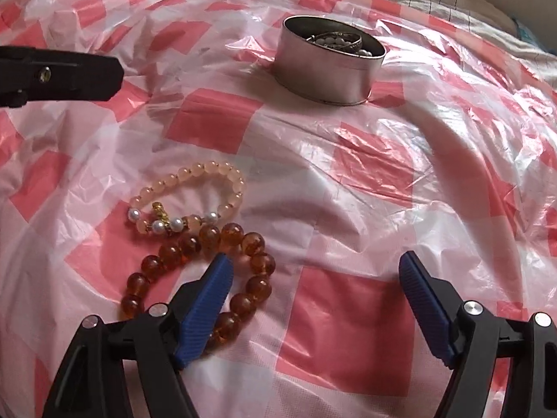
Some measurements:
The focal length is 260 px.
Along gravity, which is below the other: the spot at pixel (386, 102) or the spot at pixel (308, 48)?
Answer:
spot at pixel (386, 102)
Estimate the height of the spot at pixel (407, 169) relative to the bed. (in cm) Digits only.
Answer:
0.0
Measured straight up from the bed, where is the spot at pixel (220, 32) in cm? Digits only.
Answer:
1.8
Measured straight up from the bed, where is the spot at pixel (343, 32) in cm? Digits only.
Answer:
3.1
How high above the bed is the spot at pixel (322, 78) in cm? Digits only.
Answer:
1.6
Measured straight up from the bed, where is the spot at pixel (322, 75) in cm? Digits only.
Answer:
1.9
